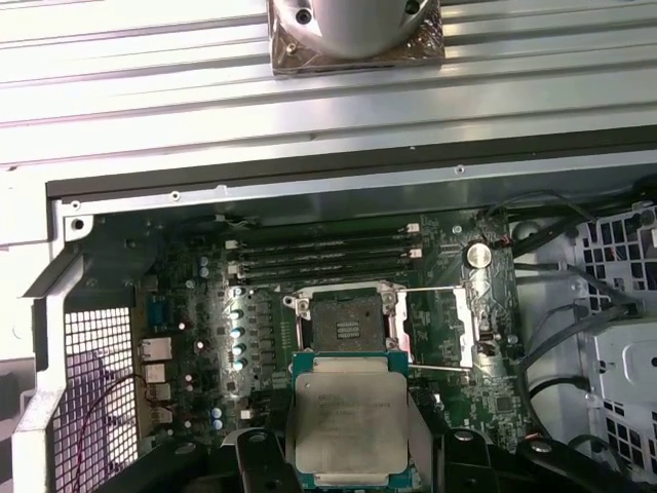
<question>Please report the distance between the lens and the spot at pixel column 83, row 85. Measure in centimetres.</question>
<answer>38.2 centimetres</answer>
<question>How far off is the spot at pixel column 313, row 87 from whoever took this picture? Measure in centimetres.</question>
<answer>37.9 centimetres</answer>
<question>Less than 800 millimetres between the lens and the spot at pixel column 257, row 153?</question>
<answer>Yep</answer>
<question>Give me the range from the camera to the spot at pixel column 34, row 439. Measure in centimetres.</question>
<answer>19.2 centimetres</answer>
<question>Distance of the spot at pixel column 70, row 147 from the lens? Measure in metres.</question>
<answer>0.377 metres</answer>
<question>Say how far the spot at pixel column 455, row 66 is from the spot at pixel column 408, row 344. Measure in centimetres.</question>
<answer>25.8 centimetres</answer>
